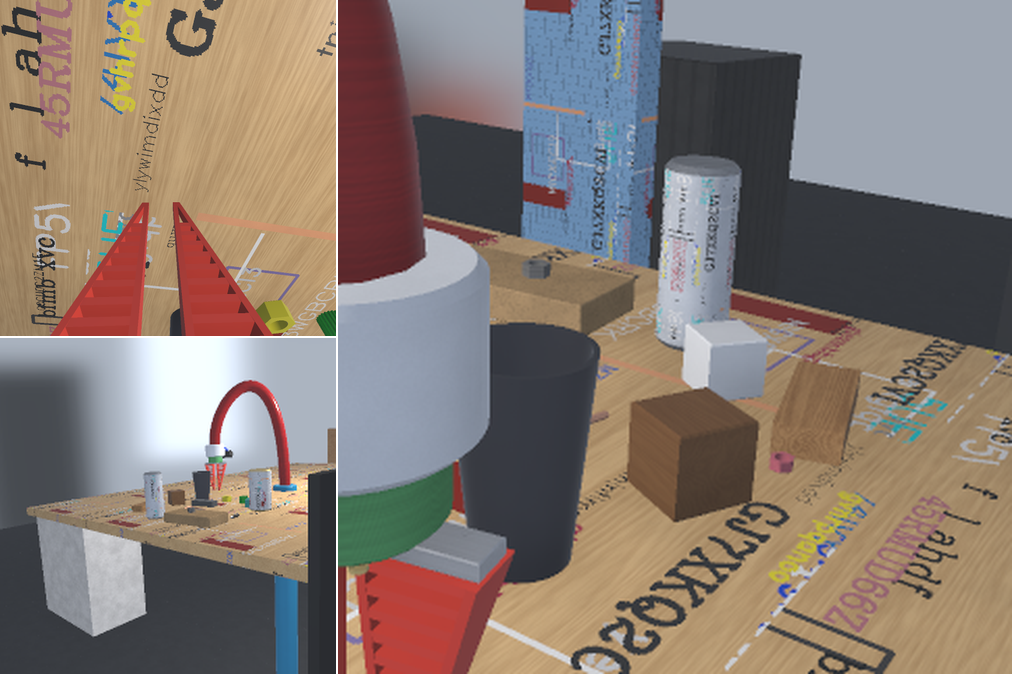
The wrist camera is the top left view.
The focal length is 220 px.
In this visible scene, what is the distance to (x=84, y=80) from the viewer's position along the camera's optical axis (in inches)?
4.94

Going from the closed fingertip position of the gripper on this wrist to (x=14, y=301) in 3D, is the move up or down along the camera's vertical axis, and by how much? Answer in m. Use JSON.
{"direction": "down", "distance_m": 0.108}

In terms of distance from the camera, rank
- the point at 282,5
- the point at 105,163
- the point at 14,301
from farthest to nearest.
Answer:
the point at 14,301, the point at 105,163, the point at 282,5

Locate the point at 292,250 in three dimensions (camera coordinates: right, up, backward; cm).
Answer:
(11.5, -7.6, -20.2)

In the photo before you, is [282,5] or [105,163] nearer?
[282,5]

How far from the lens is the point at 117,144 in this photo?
0.475ft

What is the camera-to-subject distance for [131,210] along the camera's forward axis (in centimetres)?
17.2

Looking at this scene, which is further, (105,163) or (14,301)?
(14,301)

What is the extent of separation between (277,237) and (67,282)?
19.9cm

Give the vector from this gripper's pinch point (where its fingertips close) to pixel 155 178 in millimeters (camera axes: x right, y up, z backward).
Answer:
(-4, 18, -4)

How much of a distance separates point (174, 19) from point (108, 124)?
69mm

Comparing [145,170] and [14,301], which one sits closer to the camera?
[145,170]

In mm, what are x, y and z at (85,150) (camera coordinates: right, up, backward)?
(-55, 12, -146)

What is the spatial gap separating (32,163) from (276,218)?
0.629 feet

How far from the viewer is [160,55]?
121mm

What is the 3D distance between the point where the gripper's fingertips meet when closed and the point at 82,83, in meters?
0.092

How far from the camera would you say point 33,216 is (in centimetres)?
17.0

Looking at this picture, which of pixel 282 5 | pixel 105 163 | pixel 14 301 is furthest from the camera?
pixel 14 301

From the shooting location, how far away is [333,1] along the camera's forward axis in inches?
4.45

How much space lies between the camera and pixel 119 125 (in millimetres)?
139

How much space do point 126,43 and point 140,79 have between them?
19 mm

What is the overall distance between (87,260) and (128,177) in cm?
9.6

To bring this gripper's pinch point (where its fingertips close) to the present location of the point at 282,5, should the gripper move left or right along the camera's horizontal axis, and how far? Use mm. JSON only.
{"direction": "right", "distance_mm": 65}

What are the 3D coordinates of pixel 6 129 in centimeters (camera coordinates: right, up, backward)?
(-10.2, 2.4, -13.7)

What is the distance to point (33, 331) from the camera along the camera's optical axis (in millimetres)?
247

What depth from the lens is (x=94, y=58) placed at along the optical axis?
0.121 m

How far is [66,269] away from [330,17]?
0.264m
